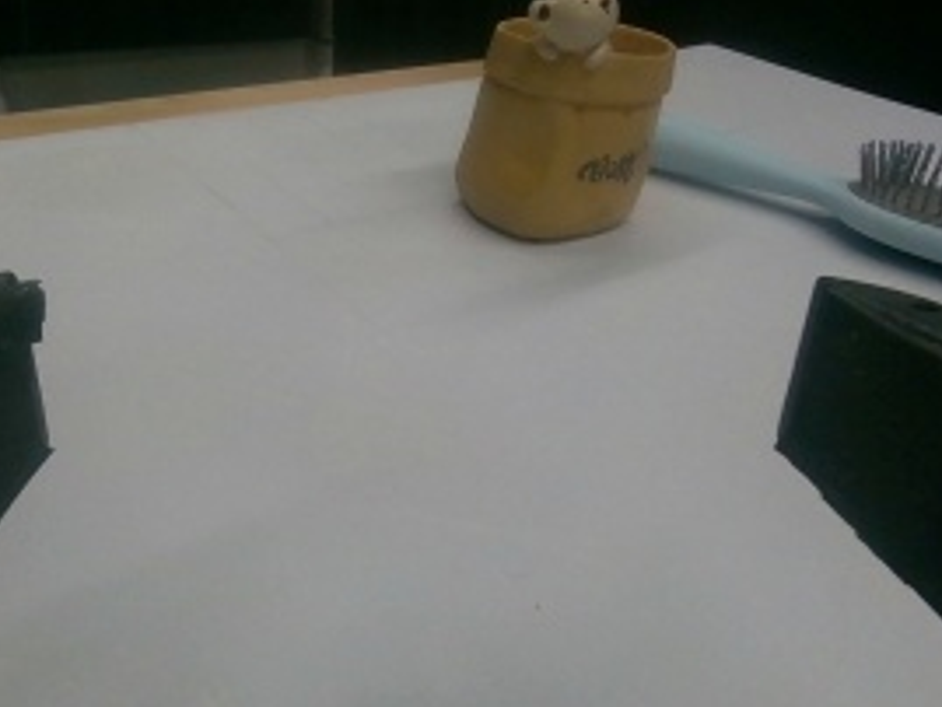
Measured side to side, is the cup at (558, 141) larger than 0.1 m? No
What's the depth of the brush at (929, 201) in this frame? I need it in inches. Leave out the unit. 13.3
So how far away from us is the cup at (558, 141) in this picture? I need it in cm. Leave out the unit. 30.0
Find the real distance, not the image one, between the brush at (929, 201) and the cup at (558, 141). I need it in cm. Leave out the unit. 18.1
